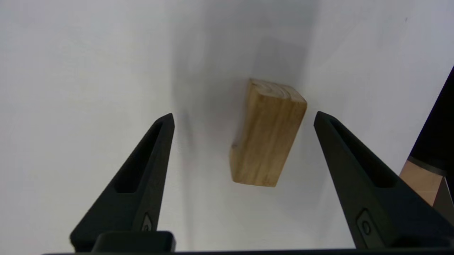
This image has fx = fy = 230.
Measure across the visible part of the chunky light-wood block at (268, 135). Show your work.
True size ≈ 2.9 cm
Opposite edges: (243, 128), (293, 142)
Size in the image = √((293 − 243)² + (142 − 128)²) = 52 px
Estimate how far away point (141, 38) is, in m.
0.13
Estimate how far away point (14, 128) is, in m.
0.14
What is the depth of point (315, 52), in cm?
13.9
